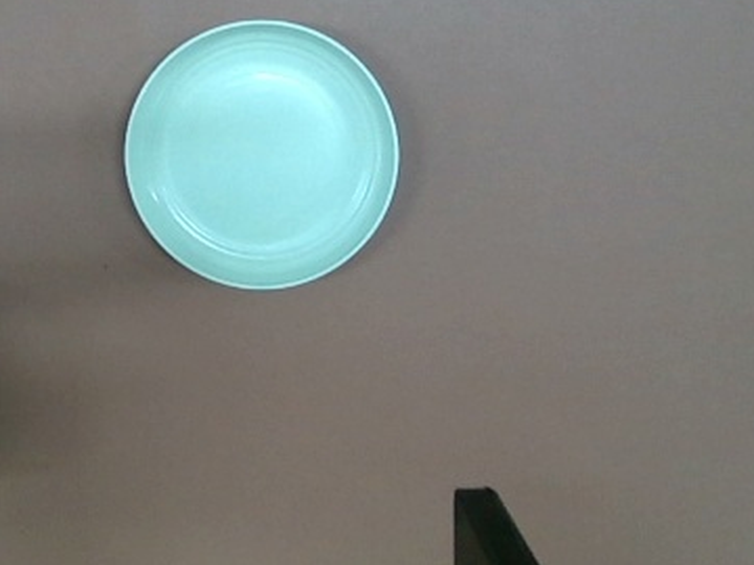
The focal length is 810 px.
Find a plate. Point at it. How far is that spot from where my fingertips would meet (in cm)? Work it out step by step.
Where the fingertips would meet: at (224, 483), depth: about 15.5 cm
Plate: at (262, 153), depth: about 60.4 cm
Ahead = object depth - fingertip depth = 60.4 - 15.5 = 44.9 cm
Right of the fingertips: about 0.0 cm
Down from the fingertips: about -9.3 cm
Distance = sqrt(ahead^2 + right^2 + down^2) = sqrt(44.9^2 + 0.0^2 + (-9.3)^2) = 45.9 cm
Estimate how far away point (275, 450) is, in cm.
67.0
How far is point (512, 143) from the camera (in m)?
0.61
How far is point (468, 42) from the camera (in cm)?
59.7
